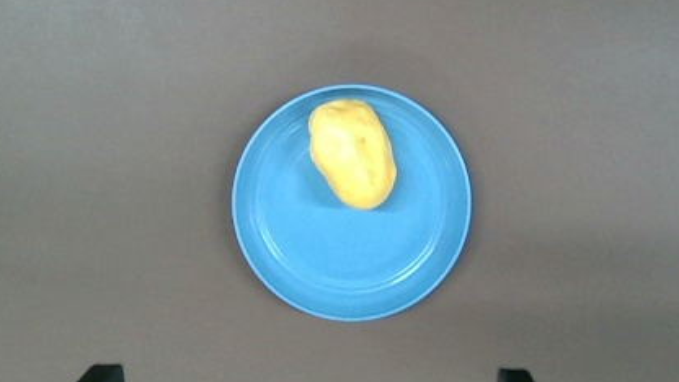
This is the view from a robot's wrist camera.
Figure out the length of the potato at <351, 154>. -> 3.6 inches
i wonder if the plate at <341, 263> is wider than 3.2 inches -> yes
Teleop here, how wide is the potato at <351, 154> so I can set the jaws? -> 2.4 inches
